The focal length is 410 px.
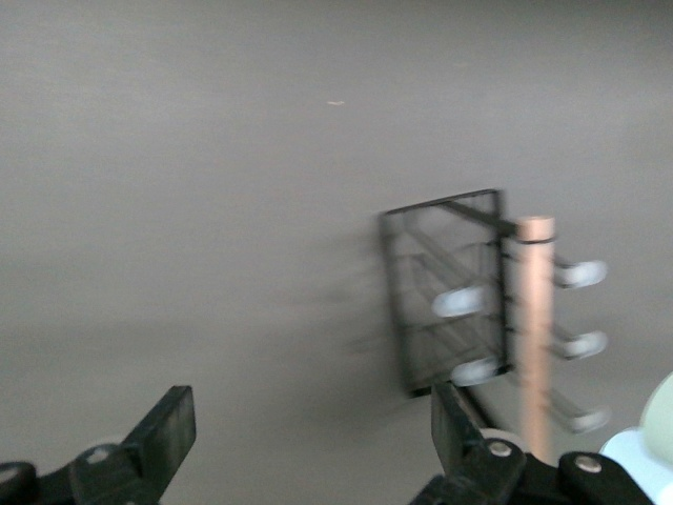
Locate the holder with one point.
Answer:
(446, 295)

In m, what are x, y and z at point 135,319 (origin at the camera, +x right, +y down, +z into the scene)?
(-0.215, 0.065, 0.426)

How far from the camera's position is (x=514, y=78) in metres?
0.42

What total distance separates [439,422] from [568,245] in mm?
421

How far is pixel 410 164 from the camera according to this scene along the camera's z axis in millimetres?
427

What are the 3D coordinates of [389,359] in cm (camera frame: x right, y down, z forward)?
(5.9, 12.1, 48.1)

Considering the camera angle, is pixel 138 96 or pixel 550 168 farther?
pixel 550 168

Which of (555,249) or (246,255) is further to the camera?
(555,249)

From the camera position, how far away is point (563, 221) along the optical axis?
0.47 metres

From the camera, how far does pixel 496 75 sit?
417 mm

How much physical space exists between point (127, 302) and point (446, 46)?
1.362 feet

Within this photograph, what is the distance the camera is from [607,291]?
50.2 centimetres

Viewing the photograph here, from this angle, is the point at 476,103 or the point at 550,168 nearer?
the point at 476,103

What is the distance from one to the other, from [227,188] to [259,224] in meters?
0.05

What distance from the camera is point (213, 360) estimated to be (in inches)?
17.70

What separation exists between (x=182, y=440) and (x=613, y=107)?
1.709 feet

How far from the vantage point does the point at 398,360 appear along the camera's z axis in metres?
0.48

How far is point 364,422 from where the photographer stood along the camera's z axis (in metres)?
0.50
